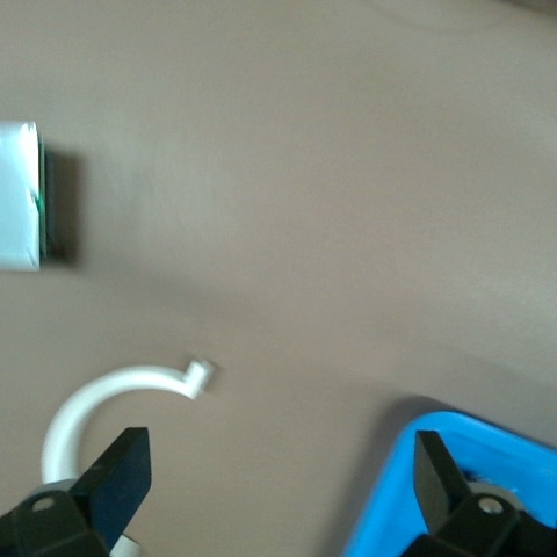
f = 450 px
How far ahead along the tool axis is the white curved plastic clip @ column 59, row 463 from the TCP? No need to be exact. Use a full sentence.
Along where the gripper points, the separation between its tips and the white curved plastic clip @ column 59, row 463 is 7 inches.

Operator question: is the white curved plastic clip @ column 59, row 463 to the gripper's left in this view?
Yes.

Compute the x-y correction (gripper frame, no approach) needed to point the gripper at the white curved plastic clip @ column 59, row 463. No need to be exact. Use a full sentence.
To line the gripper up with the white curved plastic clip @ column 59, row 463 in its own frame, it should move 8 inches to the left and 4 inches down.

